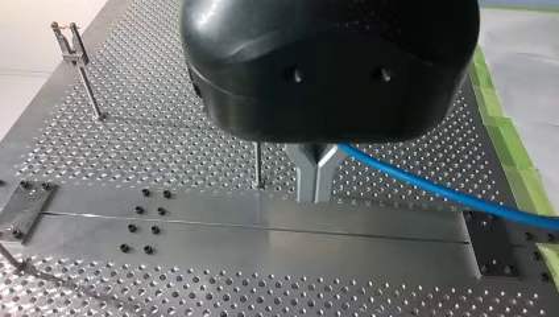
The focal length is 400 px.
Estimate the camera's range to the point at column 230, row 138. -> The distance between the lens and the point at column 230, row 138 is 65.8 centimeters.
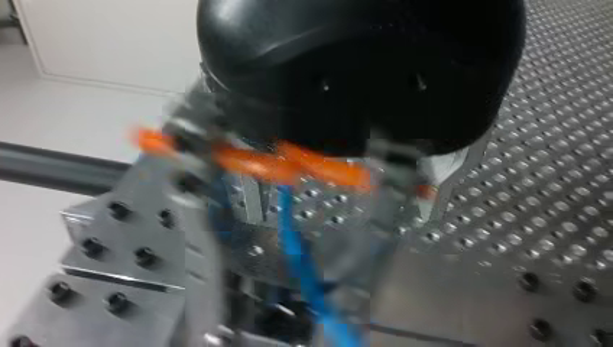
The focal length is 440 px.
Estimate the camera's range to the point at column 548, row 133. -> The distance between the lens and the point at column 548, row 133 is 37.4 centimeters.
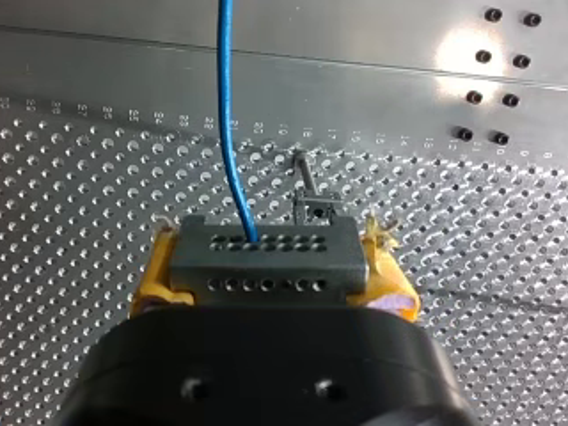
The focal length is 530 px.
Estimate the camera's range to the point at column 489, row 164. -> The distance between the lens and the point at column 489, row 164 is 45.1 centimeters.
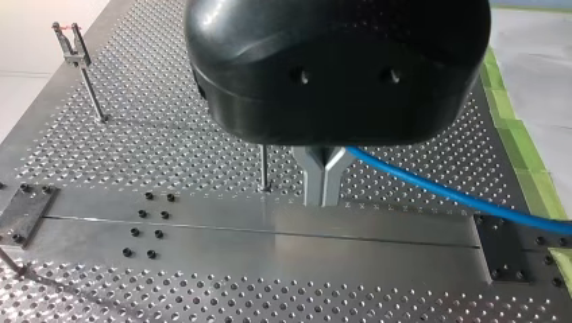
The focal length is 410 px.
Estimate the camera's range to the point at column 350, row 175. -> The distance between the lens and the point at column 350, row 175 is 61.5 centimeters.
